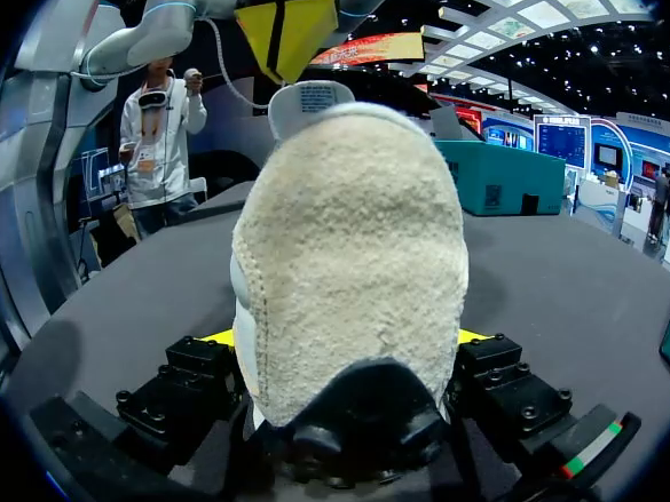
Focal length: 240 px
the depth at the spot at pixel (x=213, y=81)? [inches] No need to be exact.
79in
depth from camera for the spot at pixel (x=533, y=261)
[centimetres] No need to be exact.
22cm
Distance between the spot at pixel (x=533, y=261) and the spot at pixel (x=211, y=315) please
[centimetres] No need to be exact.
35cm
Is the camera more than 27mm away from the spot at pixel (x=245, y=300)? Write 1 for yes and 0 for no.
1
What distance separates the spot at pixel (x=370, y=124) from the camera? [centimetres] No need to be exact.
6cm
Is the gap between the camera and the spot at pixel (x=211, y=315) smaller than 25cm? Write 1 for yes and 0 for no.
1
